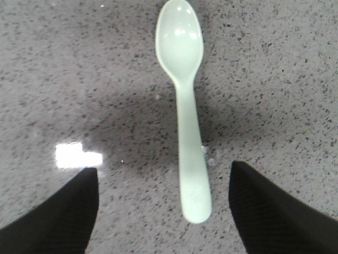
Distance from the jaw tips to the spoon at (186, 105) along the approach axis (centimetres)? No need to be exact. Spell it out.
Seven centimetres.

Left or right of the claw is the spoon at (186, 105)?
Right.

